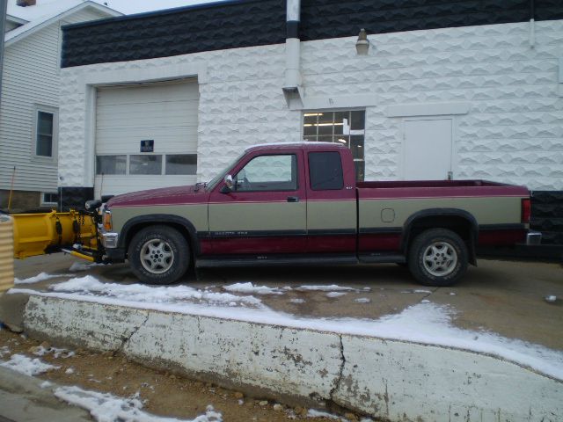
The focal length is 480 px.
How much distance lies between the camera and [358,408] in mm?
3666

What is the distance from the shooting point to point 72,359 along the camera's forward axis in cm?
485

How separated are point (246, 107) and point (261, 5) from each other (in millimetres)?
2142

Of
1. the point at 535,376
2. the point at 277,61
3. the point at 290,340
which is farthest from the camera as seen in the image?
the point at 277,61

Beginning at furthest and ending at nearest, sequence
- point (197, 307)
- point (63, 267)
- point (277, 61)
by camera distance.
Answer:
point (277, 61) > point (63, 267) > point (197, 307)

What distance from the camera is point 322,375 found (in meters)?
3.81

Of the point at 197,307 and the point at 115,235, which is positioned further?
the point at 115,235

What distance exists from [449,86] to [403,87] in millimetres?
819

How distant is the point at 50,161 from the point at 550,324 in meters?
18.3

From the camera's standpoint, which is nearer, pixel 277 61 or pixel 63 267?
pixel 63 267

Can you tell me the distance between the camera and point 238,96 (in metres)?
10.2

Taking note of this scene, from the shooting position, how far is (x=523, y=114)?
331 inches

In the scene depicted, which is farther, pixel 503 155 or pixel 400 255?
pixel 503 155

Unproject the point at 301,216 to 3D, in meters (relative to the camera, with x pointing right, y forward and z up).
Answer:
(0.24, 5.88, -0.07)

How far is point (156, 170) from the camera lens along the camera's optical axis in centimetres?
1139

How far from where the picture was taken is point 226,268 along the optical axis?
721cm

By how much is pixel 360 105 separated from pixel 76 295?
6280 millimetres

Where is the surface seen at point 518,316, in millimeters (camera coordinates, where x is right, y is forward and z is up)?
(2309, 4664, -1032)

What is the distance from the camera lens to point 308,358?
12.7 ft

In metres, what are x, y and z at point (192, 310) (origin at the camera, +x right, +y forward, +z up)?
(-0.84, 4.52, -0.94)

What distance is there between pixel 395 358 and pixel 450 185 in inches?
150

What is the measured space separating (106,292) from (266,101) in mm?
5702

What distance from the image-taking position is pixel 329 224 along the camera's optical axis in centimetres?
588
